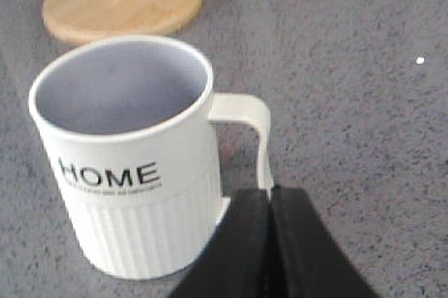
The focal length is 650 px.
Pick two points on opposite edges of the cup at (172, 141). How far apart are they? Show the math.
Real span ~ 10.1 cm
Endpoints: (58, 185), (266, 107)
Span in the image = sqrt((266 - 58)**2 + (185 - 107)**2) = 222 px
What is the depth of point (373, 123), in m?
0.417
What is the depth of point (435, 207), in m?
0.357
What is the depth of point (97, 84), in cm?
33.7
